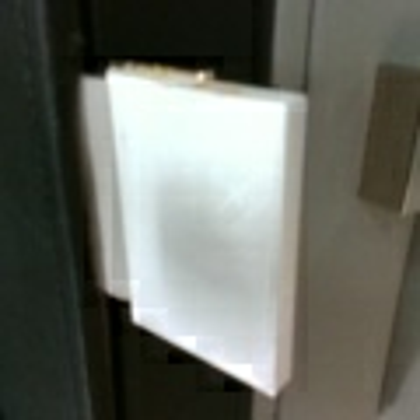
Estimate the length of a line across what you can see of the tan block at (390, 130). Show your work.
Actual size: about 3.5 cm
Edge pixels: (390, 64), (390, 208)
Size in pixels = 208 - 64 = 144 px
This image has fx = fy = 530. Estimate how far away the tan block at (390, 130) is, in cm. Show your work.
Distance from the camera = focal length * actual size / size in pixels = 530 * 3.5 / 144 = 12.9 cm
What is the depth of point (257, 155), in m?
0.064
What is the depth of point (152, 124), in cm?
7.4
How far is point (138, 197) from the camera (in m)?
0.082
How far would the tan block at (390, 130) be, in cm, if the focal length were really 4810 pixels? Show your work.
Distance from the camera = focal length * actual size / size in pixels = 4810 * 3.5 / 144 = 116.9 cm
